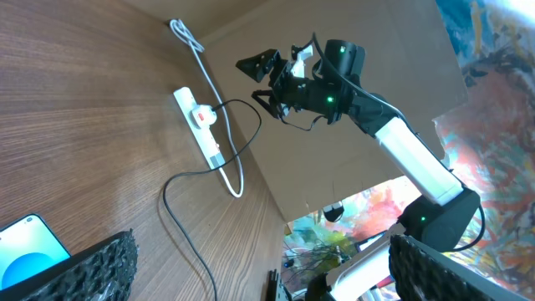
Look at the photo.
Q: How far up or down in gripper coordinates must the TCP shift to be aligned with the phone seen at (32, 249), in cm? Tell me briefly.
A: Move the gripper 9.9 centimetres down.
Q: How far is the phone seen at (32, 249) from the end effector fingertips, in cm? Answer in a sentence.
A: From the fingertips, the distance to the phone seen at (32, 249) comes to 23.7 centimetres.
